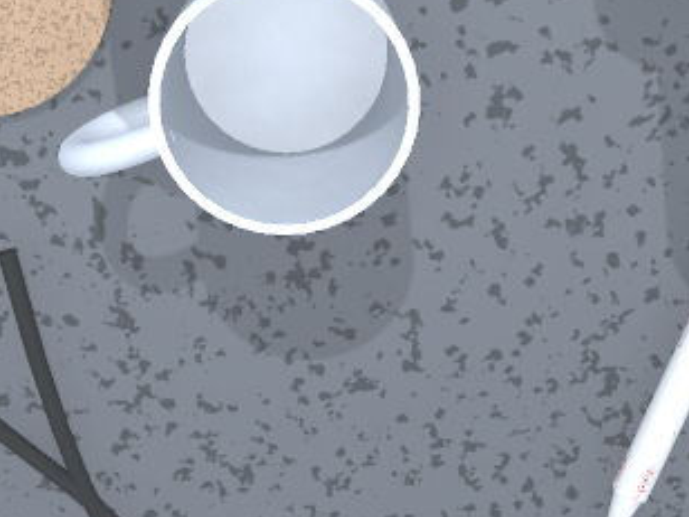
- Quick check: how far is the mug at <271, 95> from the marker at <687, 365>, in centimeters? Number only.
= 18.2
- How far from the camera would you say point <555, 462> is, in centimeters? Number only.
= 43.9
- Distance, point <652, 133> to point <426, 171>, in centimeters? Number only.
= 8.0
- Depth to the mug at <271, 95>, please. (Unit: centimeters) Number only.
= 37.7
- Could you estimate how far the marker at <687, 365> is from the camera, in centimeters? Number only.
= 41.1
- I want to know how far point <97, 184> is from the camera. (Unit: centimeters) Number only.
= 39.0
- i need the depth for point <488, 406>
(Unit: centimeters) Number only.
= 42.9
- Check: point <175, 222> nearer than 22 cm to camera?
= Nope.
